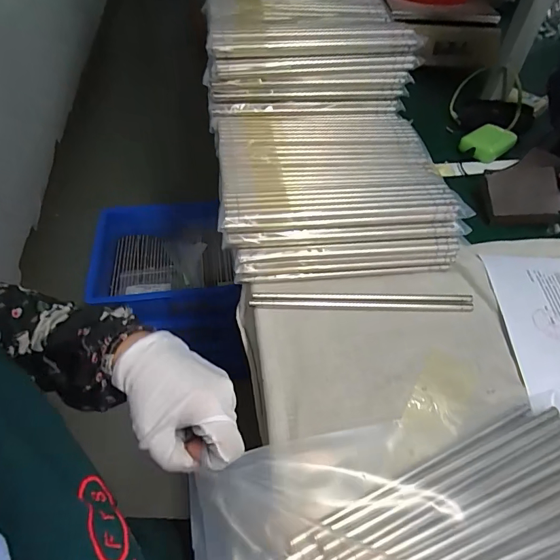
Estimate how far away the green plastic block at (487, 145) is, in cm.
63.5
